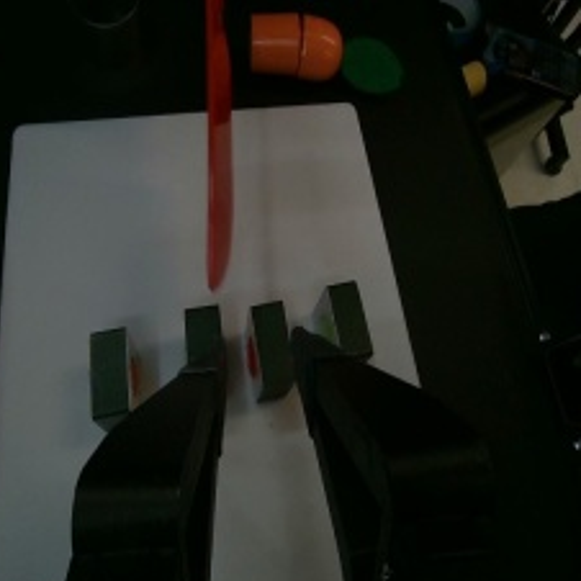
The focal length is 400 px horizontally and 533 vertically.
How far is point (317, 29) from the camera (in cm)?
29.4
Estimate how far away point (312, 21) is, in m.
0.295
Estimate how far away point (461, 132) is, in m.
0.311
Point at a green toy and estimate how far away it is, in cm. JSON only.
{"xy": [379, 65], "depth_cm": 32.0}
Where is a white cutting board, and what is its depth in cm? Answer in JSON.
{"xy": [78, 240], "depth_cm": 26.0}
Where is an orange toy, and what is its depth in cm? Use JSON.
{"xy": [296, 42], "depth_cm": 29.1}
